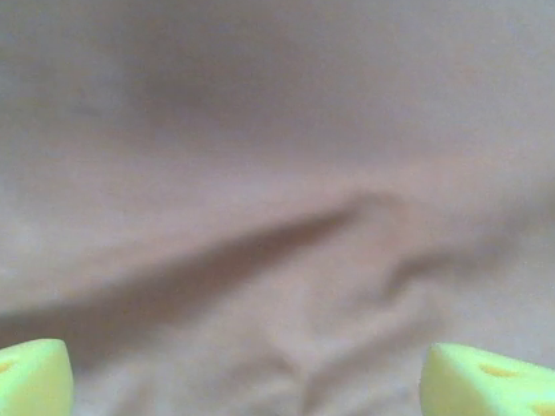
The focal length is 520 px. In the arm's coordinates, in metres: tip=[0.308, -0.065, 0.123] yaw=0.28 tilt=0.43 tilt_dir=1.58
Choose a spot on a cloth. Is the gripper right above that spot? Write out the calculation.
Cloth: at (252, 138)
Going straight down, the gripper lands at: (211, 249)
Gap right in the image: about 0.017 m
Gap up in the image: about 0.044 m
Image right, in the arm's axes = (cos(yaw), sin(yaw)) = (cos(0.28), sin(0.28)) = (0.961, 0.276)
Image up, in the arm's axes = (-sin(yaw), cos(yaw)) = (-0.276, 0.961)
Move = gap right * image right + gap up * image up = 0.017 * (0.961, 0.276) + 0.044 * (-0.276, 0.961) = (0.004, 0.047) m
Goal = tip + move = (0.308, -0.065) + (0.004, 0.047) = (0.312, -0.018) m
Distance to move = sqrt(0.004^2 + 0.047^2) = 0.047 m
Lined up (within 0.02 m)? 0.047 >= 0.02, so no
